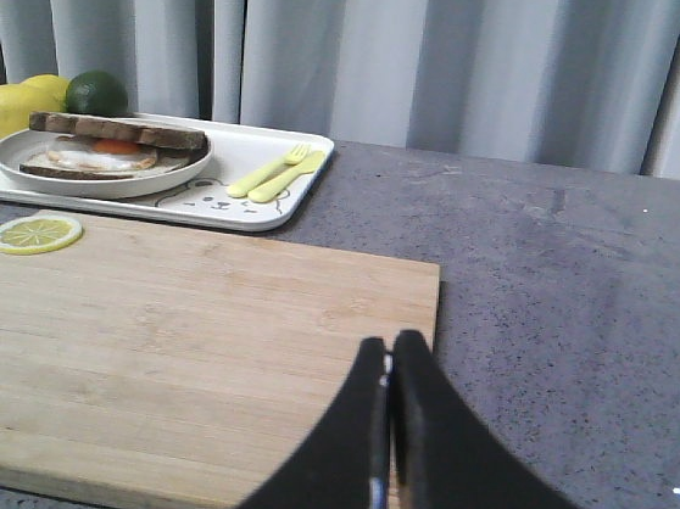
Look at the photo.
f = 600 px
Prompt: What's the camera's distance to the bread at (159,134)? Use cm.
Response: 57.9

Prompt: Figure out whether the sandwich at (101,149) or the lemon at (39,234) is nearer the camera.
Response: lemon

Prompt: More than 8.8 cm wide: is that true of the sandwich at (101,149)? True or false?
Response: false

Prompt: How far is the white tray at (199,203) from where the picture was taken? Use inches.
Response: 22.2

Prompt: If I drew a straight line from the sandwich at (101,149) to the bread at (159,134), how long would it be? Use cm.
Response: 5.8

